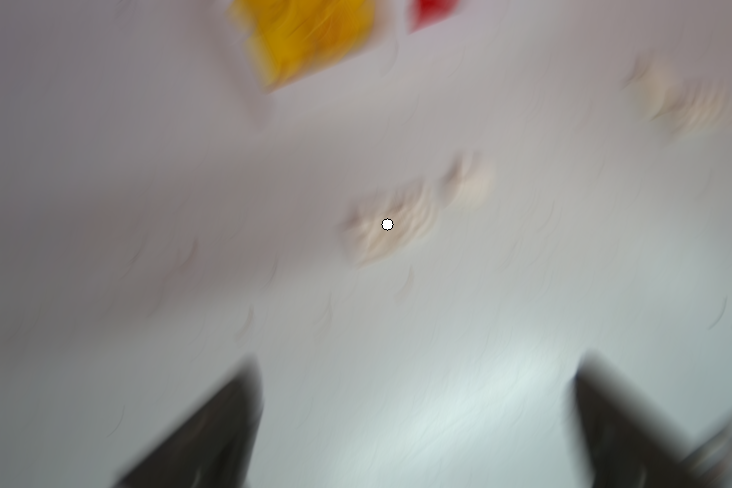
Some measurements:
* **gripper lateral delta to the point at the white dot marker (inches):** left: 0.6
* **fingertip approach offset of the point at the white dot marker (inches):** 7.0
